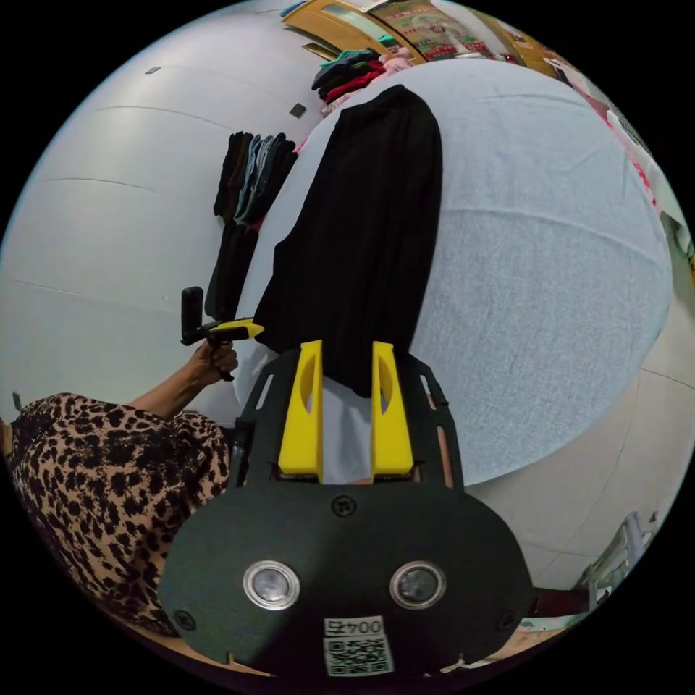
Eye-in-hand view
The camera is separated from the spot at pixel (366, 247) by 18.6 cm.
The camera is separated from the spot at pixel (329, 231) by 24.4 cm.
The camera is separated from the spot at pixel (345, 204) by 22.4 cm.
